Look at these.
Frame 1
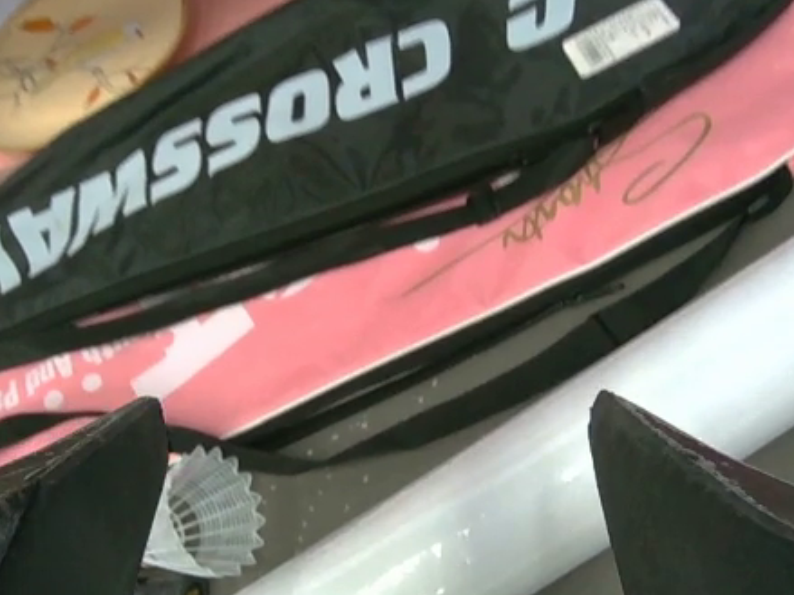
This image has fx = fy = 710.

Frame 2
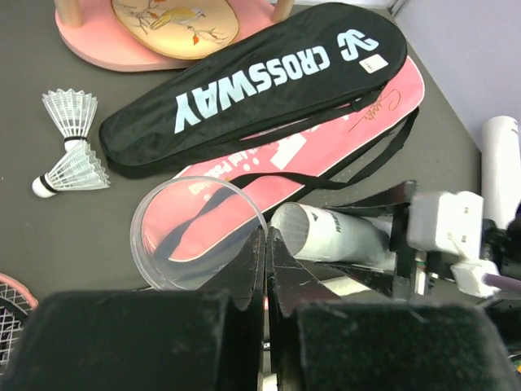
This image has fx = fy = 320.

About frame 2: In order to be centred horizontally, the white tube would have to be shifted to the left.
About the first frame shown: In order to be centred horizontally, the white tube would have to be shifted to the left.
